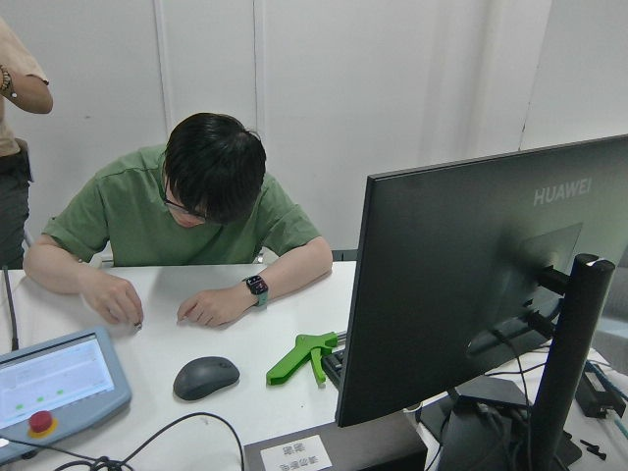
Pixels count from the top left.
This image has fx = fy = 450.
### What's the difference between how far the spot at pixel x=386, y=340 is and how far the spot at pixel x=369, y=203 is from the camera? Measure in mm.
99

### At what distance from the camera does the spot at pixel x=238, y=114 appear? Measure in mm.
2148

### Tell me the distance from the viewpoint to the spot at pixel x=171, y=89. Measure in mm.
2062

### The spot at pixel x=50, y=309 — depth? Measure in mm.
935

### Depth check: which is nearer the camera, the spot at pixel x=262, y=403 or the spot at pixel x=448, y=267?
spot at pixel x=448, y=267

### Quick check: how far is the spot at pixel x=448, y=267 from the spot at pixel x=50, y=309? Measure in mm.
835

